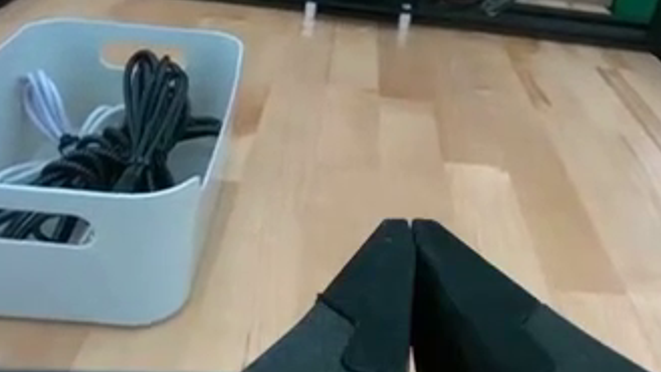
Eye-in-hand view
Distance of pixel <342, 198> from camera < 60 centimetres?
yes
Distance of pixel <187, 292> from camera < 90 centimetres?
yes
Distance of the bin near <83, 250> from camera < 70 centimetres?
yes
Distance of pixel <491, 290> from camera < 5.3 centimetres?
no
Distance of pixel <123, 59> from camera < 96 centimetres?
yes
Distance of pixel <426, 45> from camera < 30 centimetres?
no
